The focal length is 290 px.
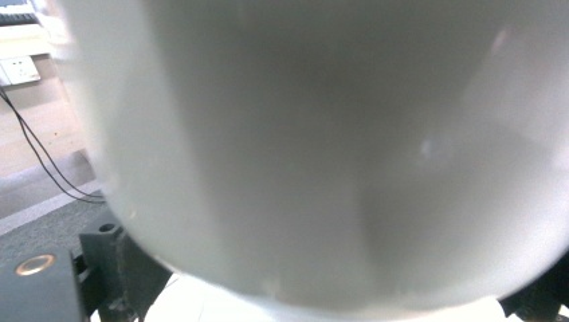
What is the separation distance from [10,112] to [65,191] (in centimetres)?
42.7

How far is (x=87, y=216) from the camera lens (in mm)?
1316

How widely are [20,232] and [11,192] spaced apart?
0.184 metres

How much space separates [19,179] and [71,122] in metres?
0.335

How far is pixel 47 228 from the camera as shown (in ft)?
4.132

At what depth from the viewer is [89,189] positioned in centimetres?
145.3

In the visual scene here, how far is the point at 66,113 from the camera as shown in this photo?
1230 millimetres

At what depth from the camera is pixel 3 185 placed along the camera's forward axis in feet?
4.037

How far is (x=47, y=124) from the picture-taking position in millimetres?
1206

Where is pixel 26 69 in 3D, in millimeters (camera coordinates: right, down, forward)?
(-953, -340, 1066)

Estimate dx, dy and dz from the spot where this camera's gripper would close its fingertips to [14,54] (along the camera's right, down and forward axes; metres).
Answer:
(-0.971, -0.388, 0.916)

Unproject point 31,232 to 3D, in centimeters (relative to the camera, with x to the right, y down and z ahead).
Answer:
(-108.5, 30.6, 123.8)

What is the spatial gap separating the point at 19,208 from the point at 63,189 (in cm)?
18.2

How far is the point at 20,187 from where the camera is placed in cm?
127.8

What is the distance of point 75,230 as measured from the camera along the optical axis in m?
1.254

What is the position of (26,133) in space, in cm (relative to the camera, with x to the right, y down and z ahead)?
(-104.8, -11.3, 117.1)

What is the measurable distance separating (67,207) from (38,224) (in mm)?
125

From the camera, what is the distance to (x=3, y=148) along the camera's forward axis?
1.154 m

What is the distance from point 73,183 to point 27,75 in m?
0.566
